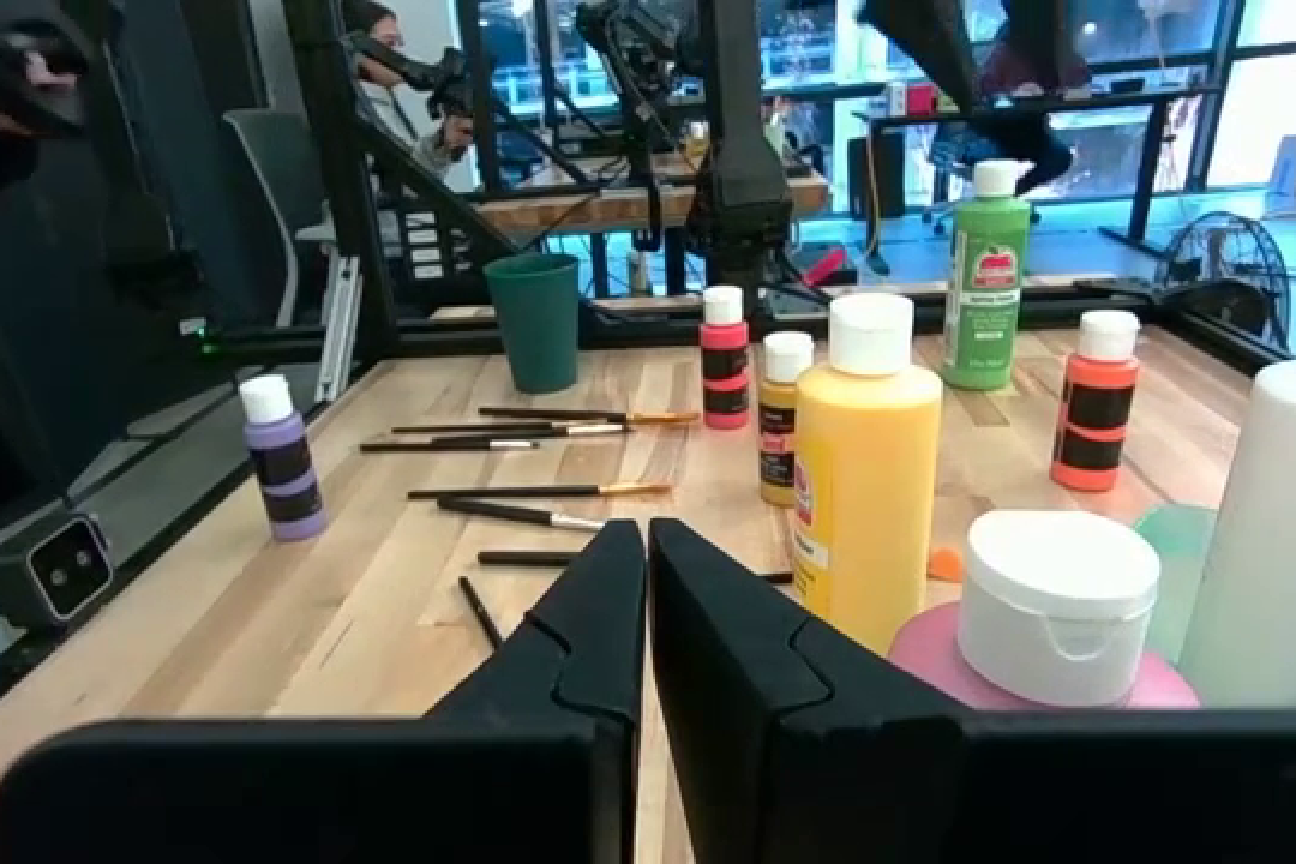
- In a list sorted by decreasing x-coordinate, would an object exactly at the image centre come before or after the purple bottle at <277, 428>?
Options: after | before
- before
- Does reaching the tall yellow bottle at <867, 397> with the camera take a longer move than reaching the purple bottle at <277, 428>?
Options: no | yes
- no
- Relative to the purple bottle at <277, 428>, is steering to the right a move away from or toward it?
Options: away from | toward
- away from
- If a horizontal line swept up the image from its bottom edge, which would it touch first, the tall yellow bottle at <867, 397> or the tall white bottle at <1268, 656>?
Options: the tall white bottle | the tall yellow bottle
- the tall white bottle
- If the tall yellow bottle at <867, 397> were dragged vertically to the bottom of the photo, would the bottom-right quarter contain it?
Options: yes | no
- yes
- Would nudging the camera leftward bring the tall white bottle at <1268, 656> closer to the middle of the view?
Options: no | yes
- no
